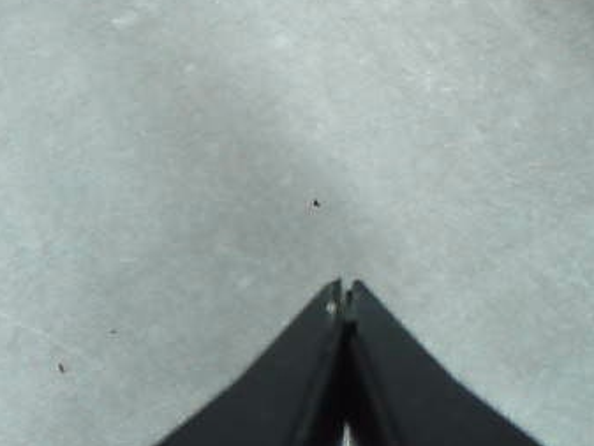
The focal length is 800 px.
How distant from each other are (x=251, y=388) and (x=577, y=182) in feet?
1.15

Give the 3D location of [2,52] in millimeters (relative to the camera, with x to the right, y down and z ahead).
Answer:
(-174, -102, 481)

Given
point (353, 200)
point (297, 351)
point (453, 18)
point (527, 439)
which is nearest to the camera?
point (527, 439)

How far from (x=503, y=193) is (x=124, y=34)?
241 mm

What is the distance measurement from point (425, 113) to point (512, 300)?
11.2 cm

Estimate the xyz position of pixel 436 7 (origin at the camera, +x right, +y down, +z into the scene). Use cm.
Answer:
(8.2, -12.6, 45.8)

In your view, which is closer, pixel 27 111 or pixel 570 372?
pixel 570 372

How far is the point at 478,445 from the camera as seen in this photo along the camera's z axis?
0.08 m

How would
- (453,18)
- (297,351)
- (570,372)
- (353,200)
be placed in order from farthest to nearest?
(453,18), (353,200), (570,372), (297,351)

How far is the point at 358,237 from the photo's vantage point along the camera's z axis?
1.351 ft

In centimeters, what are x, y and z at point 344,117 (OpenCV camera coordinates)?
(2.6, -5.9, 43.9)

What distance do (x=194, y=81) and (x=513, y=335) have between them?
0.22m

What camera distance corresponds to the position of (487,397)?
1.233 feet

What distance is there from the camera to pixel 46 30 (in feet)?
1.59

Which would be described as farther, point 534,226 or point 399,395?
point 534,226

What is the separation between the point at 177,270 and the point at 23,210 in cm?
9.3

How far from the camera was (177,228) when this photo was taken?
42.5 centimetres

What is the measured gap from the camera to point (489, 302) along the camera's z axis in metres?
0.39

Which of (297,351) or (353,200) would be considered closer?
(297,351)

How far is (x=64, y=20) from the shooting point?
0.48 meters

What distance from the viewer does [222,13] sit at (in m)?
0.47

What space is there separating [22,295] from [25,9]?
0.18m

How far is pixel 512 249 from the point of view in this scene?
15.76 inches
